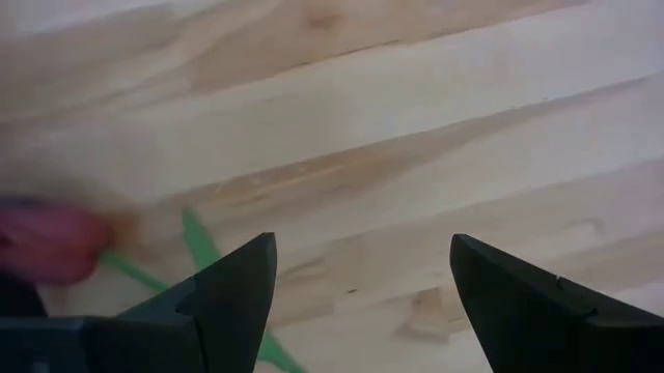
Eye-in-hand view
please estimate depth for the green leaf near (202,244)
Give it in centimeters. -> 17.2 cm
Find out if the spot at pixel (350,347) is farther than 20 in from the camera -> no
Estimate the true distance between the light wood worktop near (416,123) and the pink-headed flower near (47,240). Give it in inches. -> 7.1 in
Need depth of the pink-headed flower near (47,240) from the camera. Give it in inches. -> 5.8 in
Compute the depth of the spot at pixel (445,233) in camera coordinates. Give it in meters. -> 0.188 m
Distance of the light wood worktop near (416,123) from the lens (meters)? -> 0.172 m
